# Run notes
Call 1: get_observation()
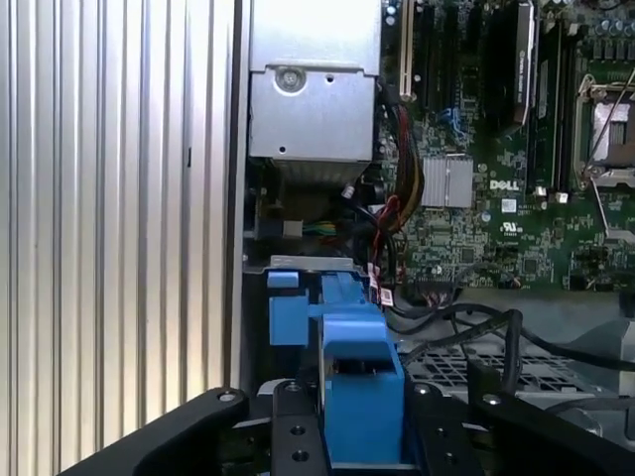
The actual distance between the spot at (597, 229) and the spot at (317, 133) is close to 30.3 cm.
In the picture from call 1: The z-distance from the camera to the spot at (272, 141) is 19.8 cm.
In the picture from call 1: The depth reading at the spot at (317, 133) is 19.9 cm.
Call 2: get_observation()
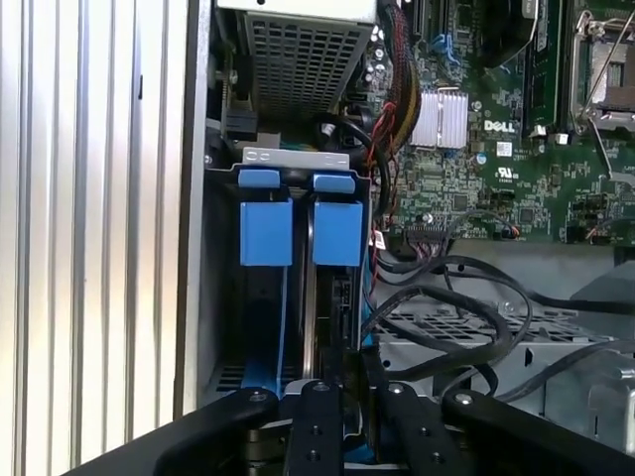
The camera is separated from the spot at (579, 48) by 32.3 cm.
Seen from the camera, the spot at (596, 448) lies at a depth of 8.0 cm.
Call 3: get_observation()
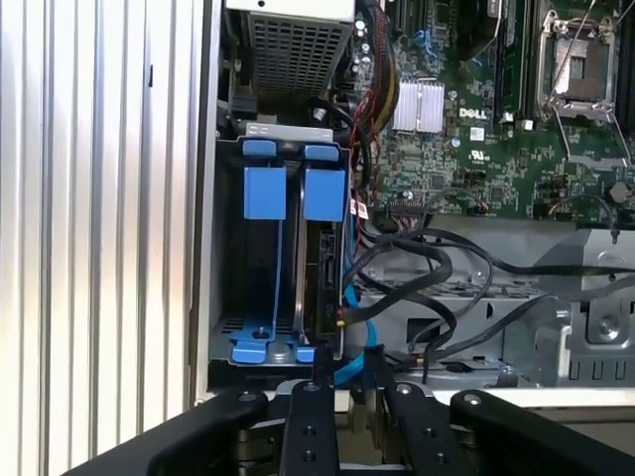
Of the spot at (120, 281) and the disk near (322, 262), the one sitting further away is the spot at (120, 281).
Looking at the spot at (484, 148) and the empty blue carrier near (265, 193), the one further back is the spot at (484, 148).
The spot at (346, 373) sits 20.5 cm from the camera.
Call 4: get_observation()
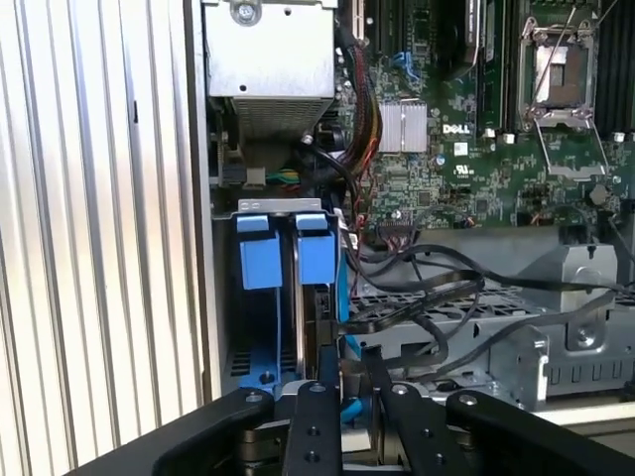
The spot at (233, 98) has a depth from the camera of 19.2 cm.
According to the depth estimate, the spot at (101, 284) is 33.9 cm from the camera.
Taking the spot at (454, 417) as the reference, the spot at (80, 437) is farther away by 24.8 cm.
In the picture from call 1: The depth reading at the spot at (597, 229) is 35.5 cm.
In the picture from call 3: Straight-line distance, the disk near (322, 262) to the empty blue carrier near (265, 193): 4.6 cm.
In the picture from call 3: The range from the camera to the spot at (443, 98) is 34.3 cm.
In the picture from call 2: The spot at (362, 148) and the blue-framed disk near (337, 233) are 9.7 cm apart.
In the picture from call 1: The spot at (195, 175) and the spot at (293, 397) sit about 28.8 cm from each other.
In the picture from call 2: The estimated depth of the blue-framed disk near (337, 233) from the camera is 16.4 cm.
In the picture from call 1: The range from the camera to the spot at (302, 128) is 19.9 cm.
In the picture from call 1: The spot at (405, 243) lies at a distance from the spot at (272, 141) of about 18.8 cm.
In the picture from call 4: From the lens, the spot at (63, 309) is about 33.5 cm away.
